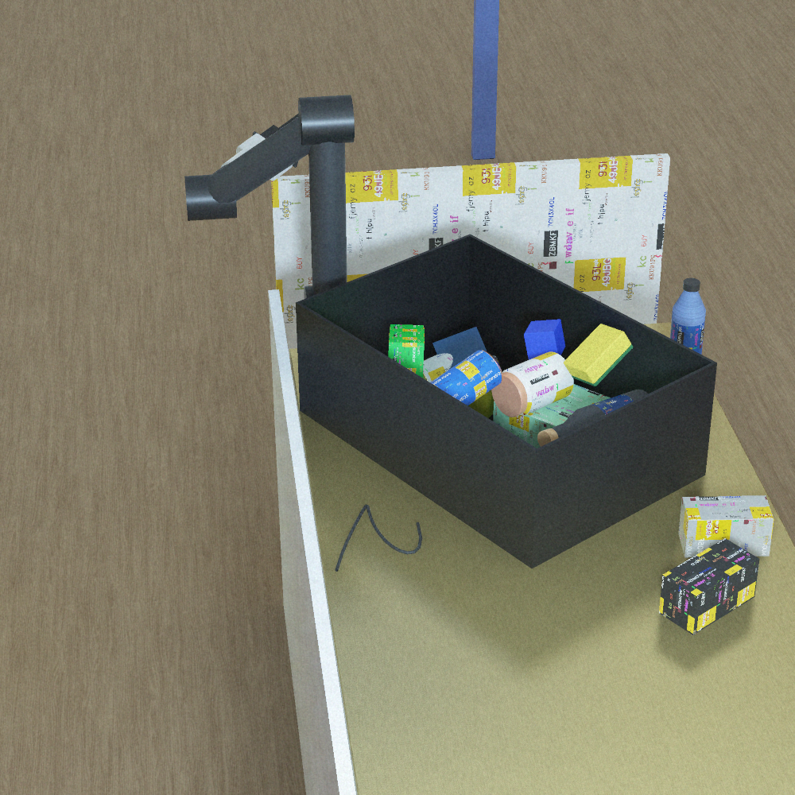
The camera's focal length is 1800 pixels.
Along the camera's viewing axis, the bottle at <688, 316> is 321 cm out.
When the sponge at <598, 354> and the point at <529, 750> are compared by distance to the camera, the closer is the point at <529, 750>.
The box at <726, 522> has a depth from the camera of 279 cm.
The distance between the camera and the point at <705, 518> comes out to 279 cm.
From the camera's viewpoint, the farther of the point at <764, 568> and the point at <667, 328> is the point at <667, 328>.
Comparing the point at <731, 413> with the point at <469, 433>, the nearer to the camera is the point at <469, 433>.
From where the picture was taken, the jar at <533, 385> is about 296 cm away.
